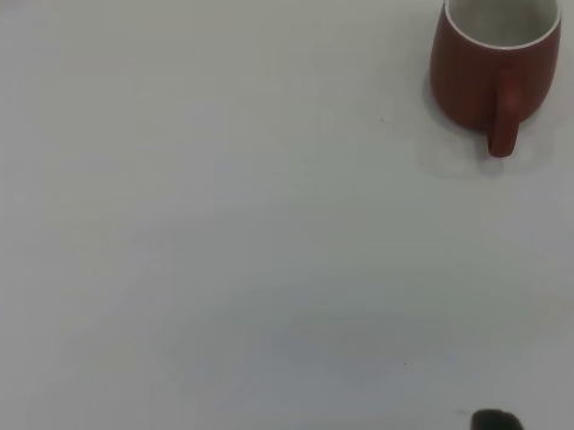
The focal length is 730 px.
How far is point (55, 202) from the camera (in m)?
0.54
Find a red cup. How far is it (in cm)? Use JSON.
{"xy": [494, 48], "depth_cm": 48.9}
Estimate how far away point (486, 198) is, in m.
0.54
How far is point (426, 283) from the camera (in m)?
0.51
